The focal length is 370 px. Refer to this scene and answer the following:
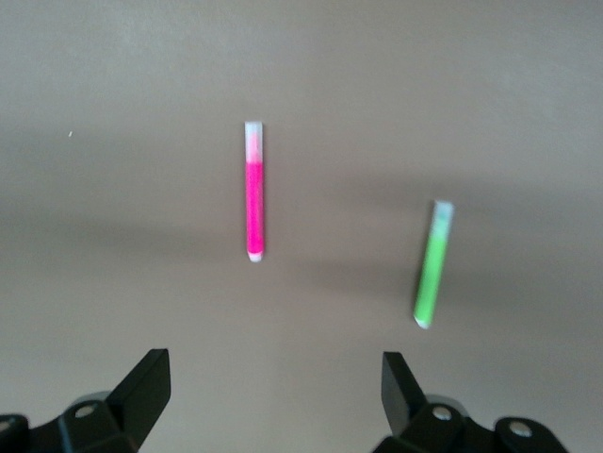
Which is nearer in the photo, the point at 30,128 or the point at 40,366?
the point at 30,128

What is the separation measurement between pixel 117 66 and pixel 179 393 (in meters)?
0.360

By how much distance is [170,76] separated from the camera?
0.325 m

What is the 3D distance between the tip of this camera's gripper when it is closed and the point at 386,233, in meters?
0.228

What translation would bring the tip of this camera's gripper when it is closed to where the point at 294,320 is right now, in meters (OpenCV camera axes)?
(0.001, 0.041, 0.234)

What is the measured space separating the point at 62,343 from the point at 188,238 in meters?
0.207

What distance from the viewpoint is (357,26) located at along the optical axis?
1.010ft

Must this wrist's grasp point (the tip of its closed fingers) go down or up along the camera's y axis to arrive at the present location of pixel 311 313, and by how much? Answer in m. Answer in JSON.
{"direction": "down", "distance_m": 0.033}

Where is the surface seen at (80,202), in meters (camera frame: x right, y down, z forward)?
(-0.225, -0.026, 0.365)

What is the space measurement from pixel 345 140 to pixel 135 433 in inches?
11.04

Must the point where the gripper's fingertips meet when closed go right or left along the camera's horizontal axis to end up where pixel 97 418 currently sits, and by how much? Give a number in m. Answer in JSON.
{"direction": "left", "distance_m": 0.048}

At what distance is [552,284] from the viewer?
0.375m

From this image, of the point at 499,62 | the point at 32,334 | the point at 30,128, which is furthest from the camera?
the point at 32,334

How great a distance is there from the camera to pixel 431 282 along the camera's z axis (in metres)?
0.372

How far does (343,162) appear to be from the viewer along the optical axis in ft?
1.128

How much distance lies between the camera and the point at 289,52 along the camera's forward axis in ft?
1.035

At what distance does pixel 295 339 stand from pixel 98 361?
0.235 meters

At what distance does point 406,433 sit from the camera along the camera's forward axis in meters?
0.096

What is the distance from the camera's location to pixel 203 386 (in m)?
0.430

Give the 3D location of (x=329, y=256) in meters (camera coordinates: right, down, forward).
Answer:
(0.026, 0.029, 0.373)

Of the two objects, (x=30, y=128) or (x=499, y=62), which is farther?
(x=30, y=128)

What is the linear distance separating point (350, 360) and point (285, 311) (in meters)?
0.095

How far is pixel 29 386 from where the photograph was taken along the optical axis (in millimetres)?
438

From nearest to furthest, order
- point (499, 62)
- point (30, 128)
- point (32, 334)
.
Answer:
point (499, 62) → point (30, 128) → point (32, 334)

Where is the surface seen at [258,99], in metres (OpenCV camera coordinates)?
(-0.041, -0.116, 0.329)

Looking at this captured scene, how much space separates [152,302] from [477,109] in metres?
0.379
